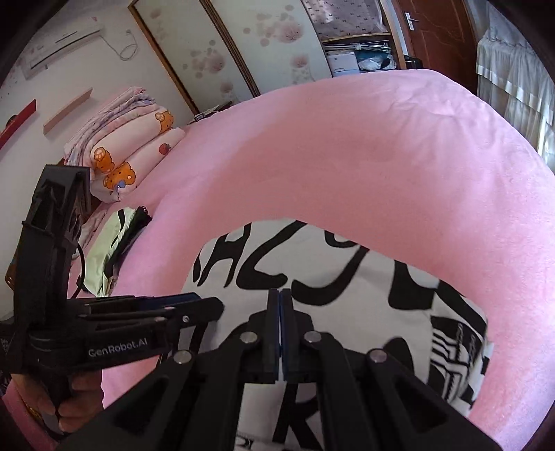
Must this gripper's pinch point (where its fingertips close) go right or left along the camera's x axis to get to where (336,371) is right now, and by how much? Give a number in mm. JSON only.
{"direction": "right", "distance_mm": 19}

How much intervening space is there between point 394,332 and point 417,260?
0.272 ft

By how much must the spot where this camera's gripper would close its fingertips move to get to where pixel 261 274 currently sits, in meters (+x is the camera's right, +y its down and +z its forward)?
(-0.018, 0.000, 0.082)

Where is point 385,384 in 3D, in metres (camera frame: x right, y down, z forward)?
(0.036, 0.049, 0.051)

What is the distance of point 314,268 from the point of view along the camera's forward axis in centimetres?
19.3

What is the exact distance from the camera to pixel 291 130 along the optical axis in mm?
513

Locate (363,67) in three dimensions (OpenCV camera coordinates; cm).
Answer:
(75.4, -150.5, 130.8)

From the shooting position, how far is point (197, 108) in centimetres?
190.5

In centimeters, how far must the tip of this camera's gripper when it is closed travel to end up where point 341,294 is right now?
6.8

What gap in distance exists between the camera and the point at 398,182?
25.2 centimetres

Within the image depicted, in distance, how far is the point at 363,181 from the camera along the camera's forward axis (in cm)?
28.2

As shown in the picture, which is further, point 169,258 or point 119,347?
point 169,258

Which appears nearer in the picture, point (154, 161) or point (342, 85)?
point (342, 85)

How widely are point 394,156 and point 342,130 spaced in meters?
0.171

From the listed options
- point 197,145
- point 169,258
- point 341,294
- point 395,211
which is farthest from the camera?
point 197,145

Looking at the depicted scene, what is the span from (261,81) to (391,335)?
6.745 ft

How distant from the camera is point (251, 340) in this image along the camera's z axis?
0.078 meters

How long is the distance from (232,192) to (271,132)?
0.882 ft

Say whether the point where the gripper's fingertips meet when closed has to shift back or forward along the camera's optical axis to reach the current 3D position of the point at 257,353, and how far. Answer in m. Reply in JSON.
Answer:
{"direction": "back", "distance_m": 0.053}

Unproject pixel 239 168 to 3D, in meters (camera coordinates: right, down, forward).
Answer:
(-0.091, -0.162, 0.473)

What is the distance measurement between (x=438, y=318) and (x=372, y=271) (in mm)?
75

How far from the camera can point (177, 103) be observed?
171.7 centimetres

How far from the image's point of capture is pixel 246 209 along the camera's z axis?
0.353 metres

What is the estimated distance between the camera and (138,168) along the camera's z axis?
0.926 meters

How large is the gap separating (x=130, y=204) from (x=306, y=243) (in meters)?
0.884

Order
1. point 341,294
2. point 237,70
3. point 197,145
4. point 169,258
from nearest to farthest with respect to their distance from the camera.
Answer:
1. point 341,294
2. point 169,258
3. point 197,145
4. point 237,70

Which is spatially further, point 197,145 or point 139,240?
point 197,145
